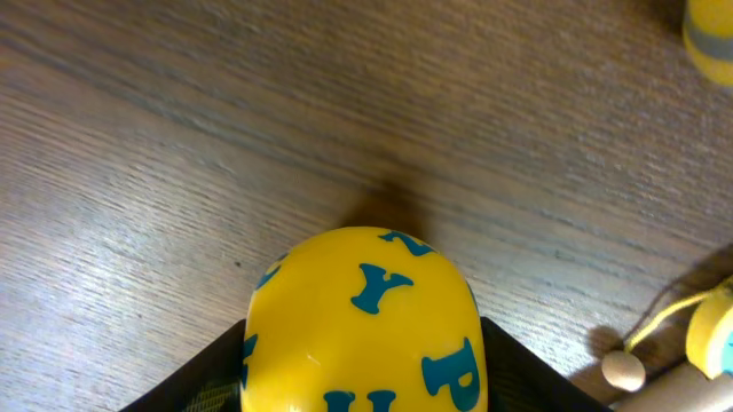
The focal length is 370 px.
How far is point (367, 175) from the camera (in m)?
0.118
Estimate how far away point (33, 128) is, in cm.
12.1
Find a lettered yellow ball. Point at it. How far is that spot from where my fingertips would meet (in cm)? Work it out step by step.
Where the fingertips would meet: pixel (363, 338), depth ≈ 9.5 cm
Lettered yellow ball: pixel (364, 341), depth ≈ 7.0 cm
Forward = object depth - fingertip depth = 7.0 - 9.5 = -2.5 cm
Right of the fingertips ≈ 0.0 cm
Down from the fingertips ≈ -0.8 cm
Distance = √(forward² + right² + down²) = √((-2.5)² + 0.0² + (-0.8)²) = 2.6 cm
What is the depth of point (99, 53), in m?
0.112
